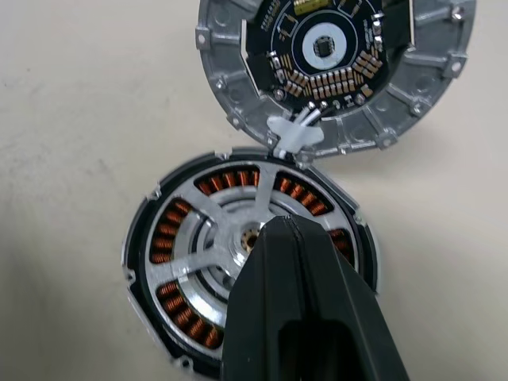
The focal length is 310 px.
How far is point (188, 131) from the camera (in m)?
0.185
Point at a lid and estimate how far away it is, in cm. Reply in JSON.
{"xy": [320, 78], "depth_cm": 12.3}
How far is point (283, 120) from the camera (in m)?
0.132
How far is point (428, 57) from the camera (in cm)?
10.9
